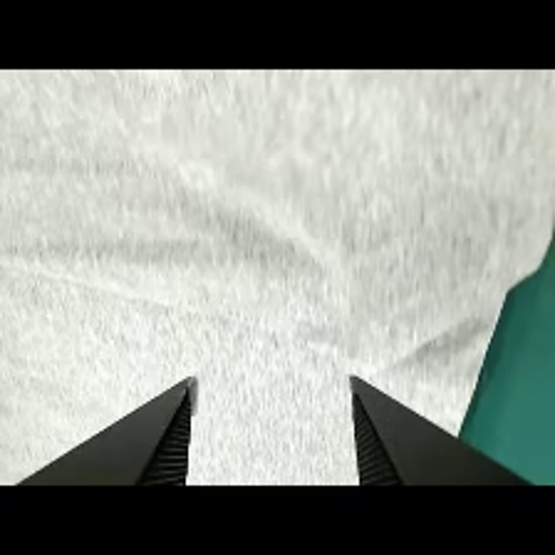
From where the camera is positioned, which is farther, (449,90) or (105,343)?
(105,343)

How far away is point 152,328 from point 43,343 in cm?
6.5

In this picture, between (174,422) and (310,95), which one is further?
(310,95)

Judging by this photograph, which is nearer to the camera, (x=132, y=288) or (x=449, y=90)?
(x=449, y=90)

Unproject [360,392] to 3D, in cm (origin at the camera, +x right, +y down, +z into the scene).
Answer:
(3.2, 2.3, 15.3)

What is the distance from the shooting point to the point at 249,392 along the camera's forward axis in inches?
10.68

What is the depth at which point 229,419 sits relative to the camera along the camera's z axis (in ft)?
0.927

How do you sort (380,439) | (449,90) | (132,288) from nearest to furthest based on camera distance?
1. (380,439)
2. (449,90)
3. (132,288)

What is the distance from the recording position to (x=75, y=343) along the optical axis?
289mm

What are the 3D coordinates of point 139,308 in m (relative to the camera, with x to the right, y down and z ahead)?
(-0.047, 0.000, 0.267)

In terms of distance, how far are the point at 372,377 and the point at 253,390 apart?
57 millimetres

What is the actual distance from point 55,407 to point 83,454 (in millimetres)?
205

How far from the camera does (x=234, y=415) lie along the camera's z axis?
28.0 centimetres

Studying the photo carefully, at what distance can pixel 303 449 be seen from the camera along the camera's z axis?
278 millimetres

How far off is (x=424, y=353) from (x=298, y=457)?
88mm

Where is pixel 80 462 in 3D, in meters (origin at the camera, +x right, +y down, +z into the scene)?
(-0.032, 0.030, 0.112)

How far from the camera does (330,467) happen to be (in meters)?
0.279

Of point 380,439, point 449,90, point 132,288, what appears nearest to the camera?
point 380,439

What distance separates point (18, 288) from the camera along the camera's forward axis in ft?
0.941

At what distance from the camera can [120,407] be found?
0.976ft

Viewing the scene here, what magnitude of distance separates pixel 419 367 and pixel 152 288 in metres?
0.122

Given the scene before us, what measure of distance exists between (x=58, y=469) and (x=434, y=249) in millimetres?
156

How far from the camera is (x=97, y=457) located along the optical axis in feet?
0.376
